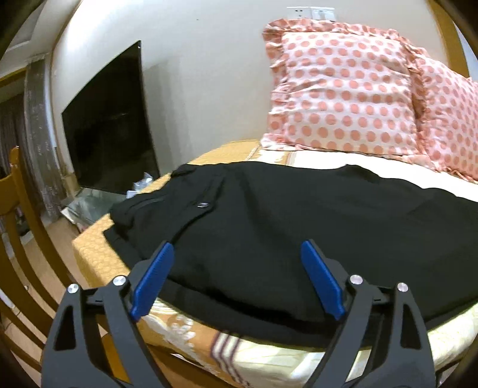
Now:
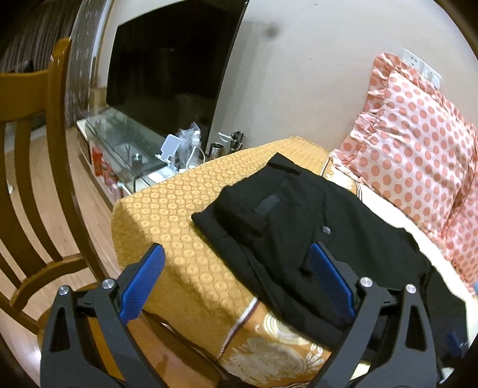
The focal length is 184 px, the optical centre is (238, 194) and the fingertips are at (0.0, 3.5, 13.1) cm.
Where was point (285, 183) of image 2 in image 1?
[179, 185]
